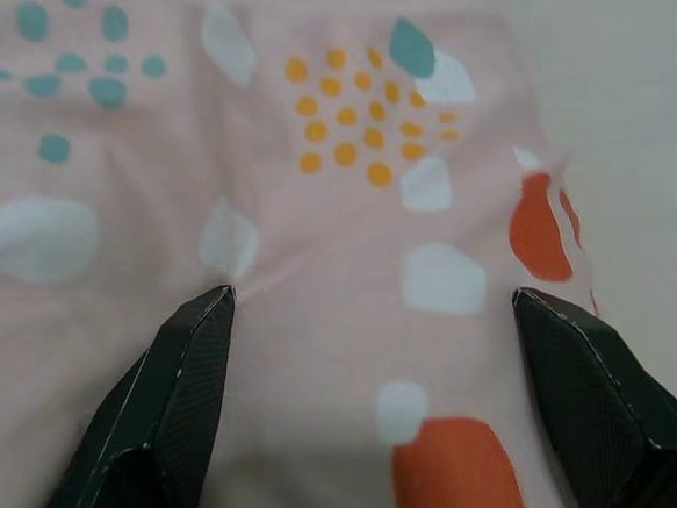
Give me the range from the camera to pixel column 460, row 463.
8.7cm
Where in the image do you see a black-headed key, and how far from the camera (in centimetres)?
no black-headed key visible
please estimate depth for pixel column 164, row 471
6.7cm
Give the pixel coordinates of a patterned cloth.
column 361, row 201
